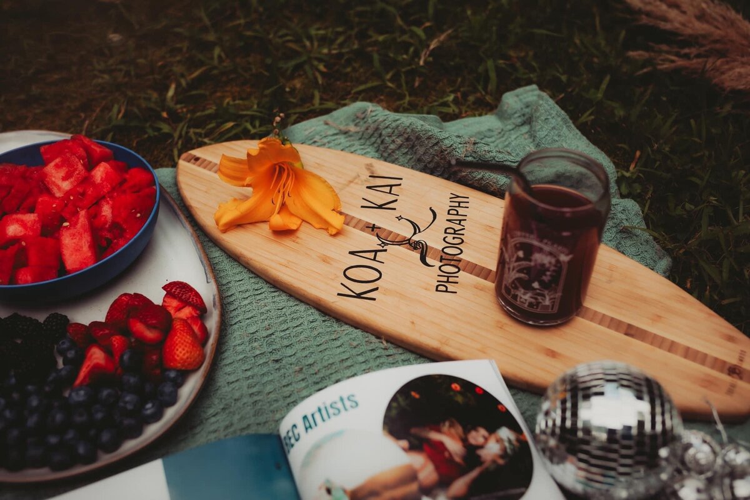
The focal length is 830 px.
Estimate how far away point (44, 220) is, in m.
0.640
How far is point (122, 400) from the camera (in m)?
0.564
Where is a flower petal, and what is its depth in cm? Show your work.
Position in the image: (315, 202)
Endpoints: (292, 169), (338, 231)
Apparent size = √((338 − 292)² + (231 − 169)²) = 77 px
Real size ≈ 6.4 cm
Distance from the camera = focal length × real size / apparent size = 830 × 6.4 / 77 = 69.0 cm
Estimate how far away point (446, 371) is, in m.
0.580
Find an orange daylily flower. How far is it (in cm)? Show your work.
Position in the image: (277, 191)
Endpoints: (220, 173), (340, 209)
Apparent size = √((340 − 220)² + (209 − 173)²) = 125 px
Real size ≈ 10.3 cm
Distance from the camera = focal length × real size / apparent size = 830 × 10.3 / 125 = 68.4 cm
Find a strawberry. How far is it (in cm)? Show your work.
Position in the image: (181, 348)
Endpoints: (177, 318), (184, 369)
Apparent size = √((184 − 177)² + (369 − 318)²) = 51 px
Real size ≈ 3.6 cm
Distance from the camera = focal length × real size / apparent size = 830 × 3.6 / 51 = 58.6 cm
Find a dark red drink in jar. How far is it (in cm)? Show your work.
Position in the image: (550, 236)
Endpoints: (531, 323), (570, 150)
Apparent size = √((570 − 531)² + (323 − 150)²) = 177 px
Real size ≈ 11.8 cm
Distance from the camera = focal length × real size / apparent size = 830 × 11.8 / 177 = 55.3 cm
